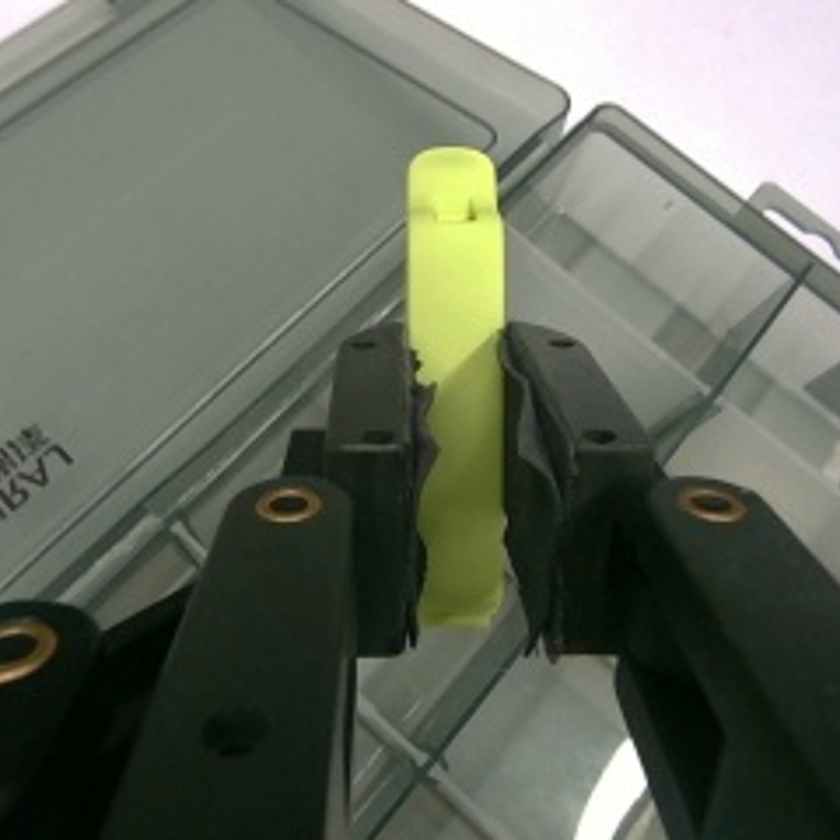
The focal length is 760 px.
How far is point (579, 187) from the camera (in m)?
0.213
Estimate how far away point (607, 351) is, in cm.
17.6
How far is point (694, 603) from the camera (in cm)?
6.3
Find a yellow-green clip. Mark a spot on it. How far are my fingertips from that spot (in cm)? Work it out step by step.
Where the fingertips would meet: at (436, 387), depth: about 10.8 cm
Yellow-green clip: at (456, 376), depth: about 9.7 cm
Forward = object depth - fingertip depth = 9.7 - 10.8 = -1.1 cm
Right of the fingertips: about 0.2 cm
Down from the fingertips: about -0.1 cm
Distance = sqrt(forward^2 + right^2 + down^2) = sqrt((-1.1)^2 + 0.2^2 + (-0.1)^2) = 1.1 cm
